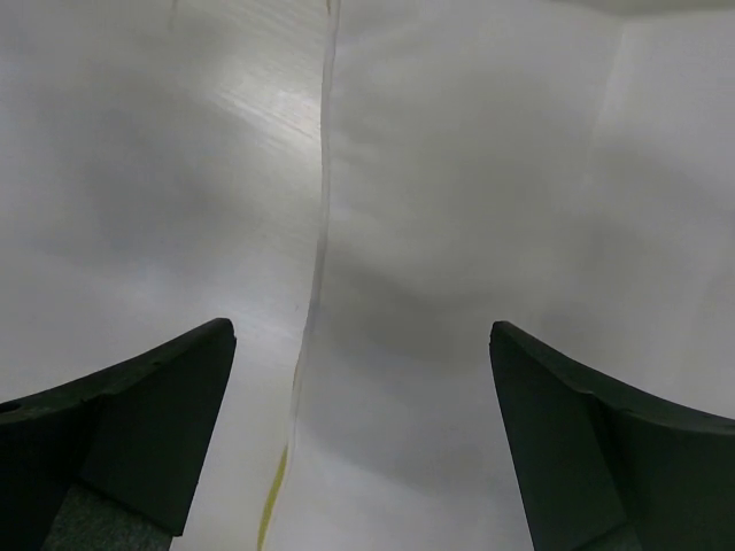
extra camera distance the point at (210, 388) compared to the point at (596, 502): 0.051 m
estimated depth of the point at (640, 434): 0.063 m
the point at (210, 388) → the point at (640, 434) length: 0.108 m
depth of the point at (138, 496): 0.088 m
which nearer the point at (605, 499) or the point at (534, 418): the point at (605, 499)
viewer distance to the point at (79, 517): 0.071 m
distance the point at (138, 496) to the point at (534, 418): 0.088 m
